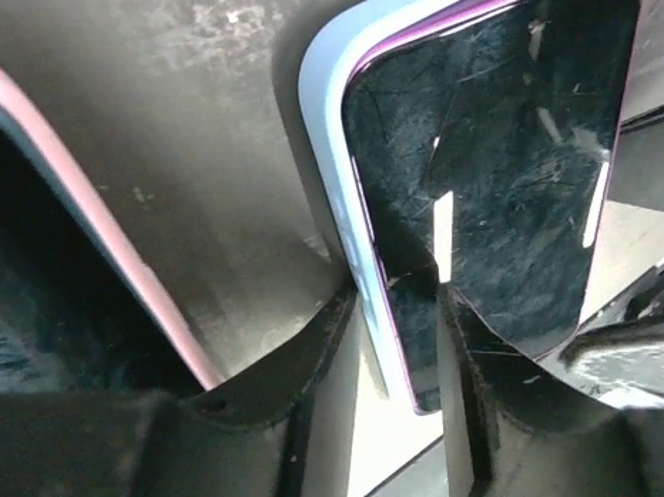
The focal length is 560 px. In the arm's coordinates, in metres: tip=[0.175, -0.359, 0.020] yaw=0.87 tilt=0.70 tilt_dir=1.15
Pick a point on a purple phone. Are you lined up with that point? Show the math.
Purple phone: pixel (482, 113)
Spot straight below the gripper: (397, 300)
Offset right in the picture ≈ 0.015 m
Offset up in the picture ≈ 0.054 m
Picture right, in the arm's axes = (cos(yaw), sin(yaw)) = (cos(0.87), sin(0.87)) = (0.645, 0.764)
Picture up, in the arm's axes = (-sin(yaw), cos(yaw)) = (-0.764, 0.645)
Move = offset right × picture right + offset up × picture up = 0.015 × (0.645, 0.764) + 0.054 × (-0.764, 0.645) = (-0.032, 0.046) m
Goal = tip + move = (0.175, -0.359) + (-0.032, 0.046) = (0.143, -0.313) m
Distance to move = √((-0.032)² + 0.046²) = 0.056 m
Lined up (within 0.02 m)? 0.056 ≥ 0.02, so no
